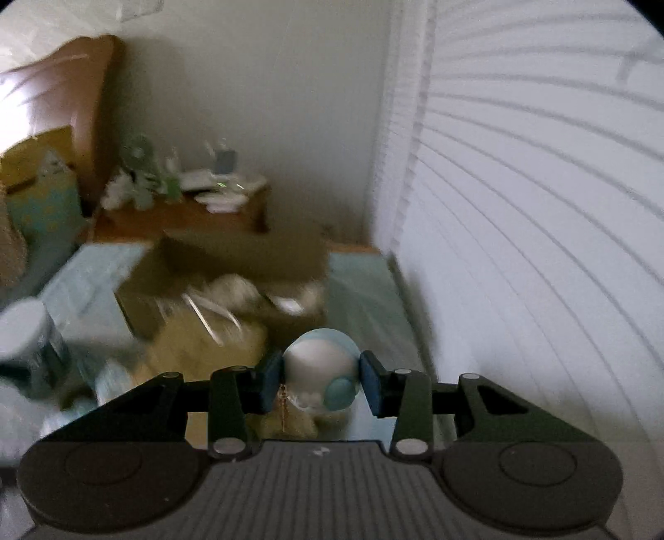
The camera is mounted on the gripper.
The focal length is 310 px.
The distance between the camera and the point at (x=517, y=337) comes out to 18.2cm.
The estimated depth of the point at (x=447, y=220) from the camera is 31.5cm.
Between the point at (x=360, y=44) and the point at (x=255, y=31), the distance is 30.8cm.
The depth of the point at (x=390, y=247) is 54.4cm.
Looking at the point at (x=360, y=44) and the point at (x=312, y=322), the one further back is the point at (x=360, y=44).
The actual distance between the point at (x=345, y=187) and the point at (x=390, y=247) is close to 48.8cm.
The distance between the camera and the point at (x=345, y=187) comes out to 96.2cm.
The depth at the point at (x=255, y=31) is 66.5cm.
